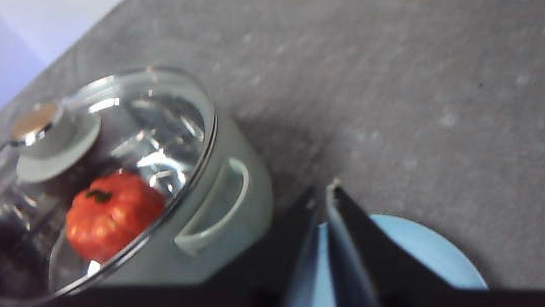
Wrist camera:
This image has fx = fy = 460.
the orange pumpkin at x=115, y=216 side relative to gripper (left/right): left
Cam-frame TCP up/down to face the orange pumpkin at x=115, y=216: down
the orange pumpkin at x=115, y=216 depth: 362 mm
